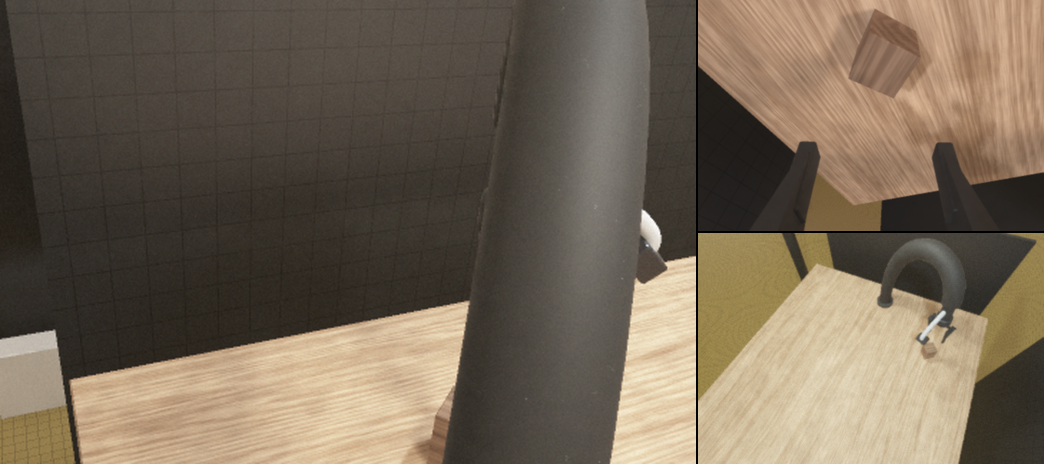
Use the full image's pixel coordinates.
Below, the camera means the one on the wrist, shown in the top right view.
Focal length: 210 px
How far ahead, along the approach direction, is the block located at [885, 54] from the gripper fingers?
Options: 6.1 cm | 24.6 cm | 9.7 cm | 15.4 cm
9.7 cm
